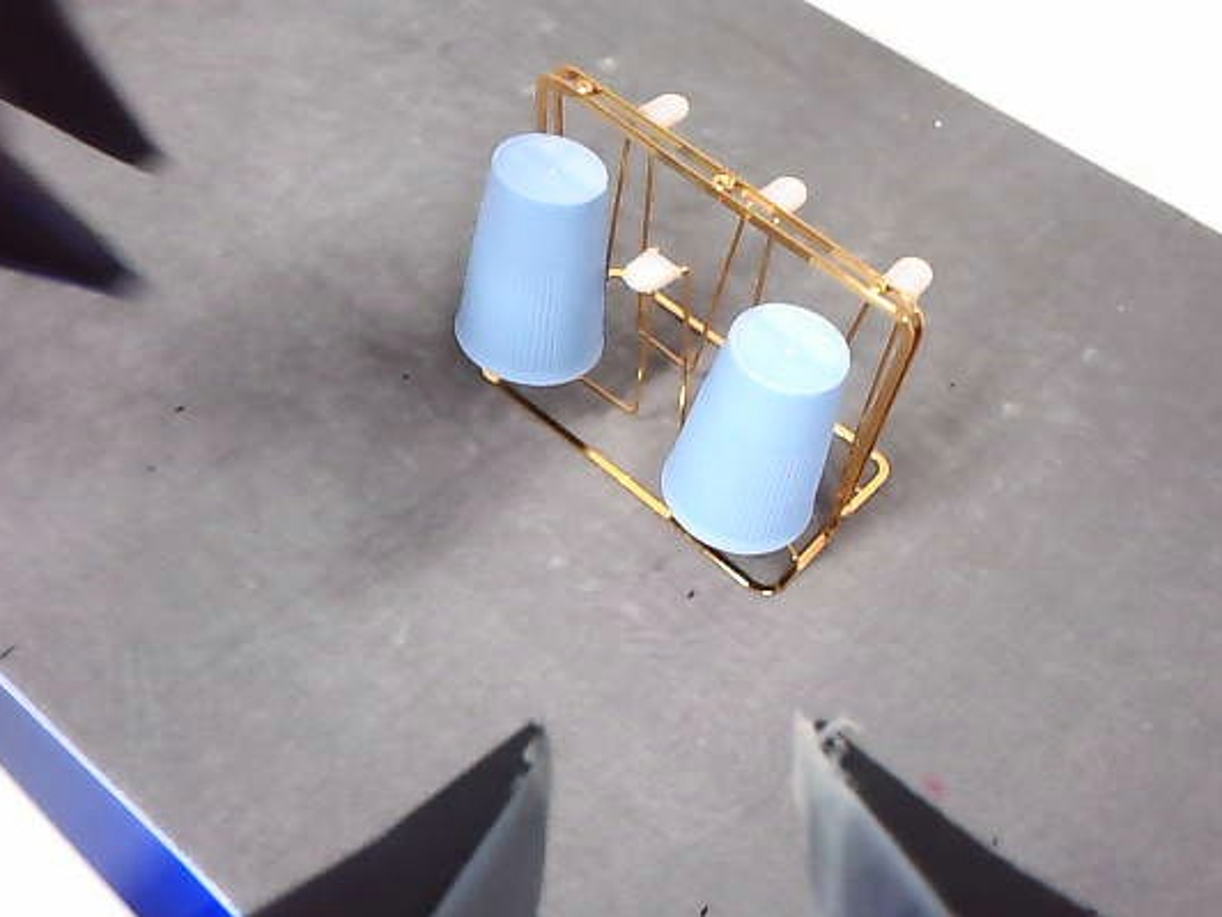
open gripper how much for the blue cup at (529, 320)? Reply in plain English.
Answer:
Width-wise, the blue cup at (529, 320) comes in at 0.066 meters.
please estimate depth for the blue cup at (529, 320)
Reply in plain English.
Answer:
The camera sees the blue cup at (529, 320) at a depth of 0.518 meters.
